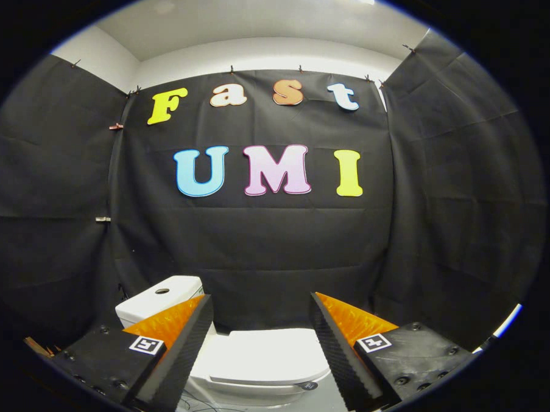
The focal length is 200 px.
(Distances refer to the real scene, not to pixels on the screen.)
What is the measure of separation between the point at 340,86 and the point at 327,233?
129.2 cm

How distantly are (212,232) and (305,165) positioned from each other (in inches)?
25.25

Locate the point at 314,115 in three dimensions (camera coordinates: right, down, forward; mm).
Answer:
(262, -671, 1148)

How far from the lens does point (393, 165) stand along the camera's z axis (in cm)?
110.4

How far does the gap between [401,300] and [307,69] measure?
6.462 ft

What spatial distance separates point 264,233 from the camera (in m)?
0.977

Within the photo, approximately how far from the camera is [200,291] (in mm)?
575

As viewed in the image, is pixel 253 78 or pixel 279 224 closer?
pixel 279 224

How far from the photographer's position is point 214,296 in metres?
0.926

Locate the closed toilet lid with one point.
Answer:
(265,358)

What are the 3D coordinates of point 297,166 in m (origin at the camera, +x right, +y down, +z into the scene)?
(0.124, -0.247, 1.060)

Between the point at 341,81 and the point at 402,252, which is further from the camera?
the point at 341,81

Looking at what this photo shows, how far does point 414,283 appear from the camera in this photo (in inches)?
31.56

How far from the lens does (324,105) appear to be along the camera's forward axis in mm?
1173

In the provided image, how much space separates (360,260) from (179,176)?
1138mm

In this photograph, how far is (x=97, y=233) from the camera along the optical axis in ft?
2.507

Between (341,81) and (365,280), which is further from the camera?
(341,81)

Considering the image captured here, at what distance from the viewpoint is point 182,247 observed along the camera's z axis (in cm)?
91.8
